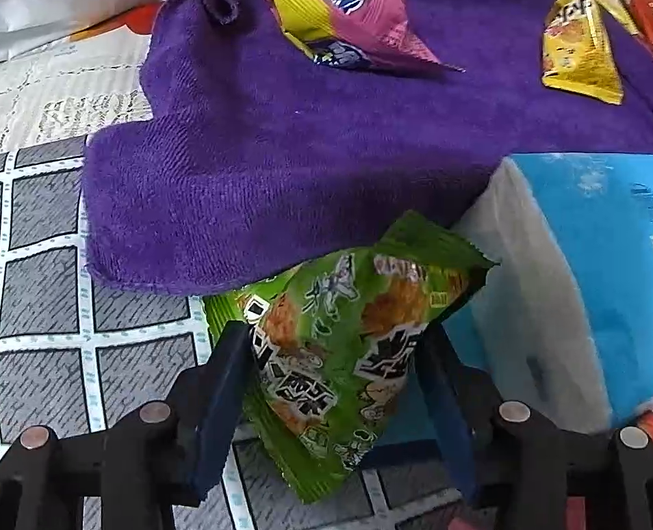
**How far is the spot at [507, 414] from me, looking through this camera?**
7.5 centimetres, roughly.

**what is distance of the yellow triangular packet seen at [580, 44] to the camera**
About 21.0 centimetres from the camera.

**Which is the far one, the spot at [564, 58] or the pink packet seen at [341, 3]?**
The spot at [564, 58], it's more distant.

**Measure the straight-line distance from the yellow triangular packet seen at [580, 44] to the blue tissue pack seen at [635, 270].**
19.9 centimetres

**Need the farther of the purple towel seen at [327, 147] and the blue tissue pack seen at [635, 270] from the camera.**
The purple towel.

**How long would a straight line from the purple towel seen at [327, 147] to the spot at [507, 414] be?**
approx 13.3 centimetres

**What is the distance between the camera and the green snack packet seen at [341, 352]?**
I'd say 10.0 centimetres.

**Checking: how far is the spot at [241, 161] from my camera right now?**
13.6 centimetres, roughly.

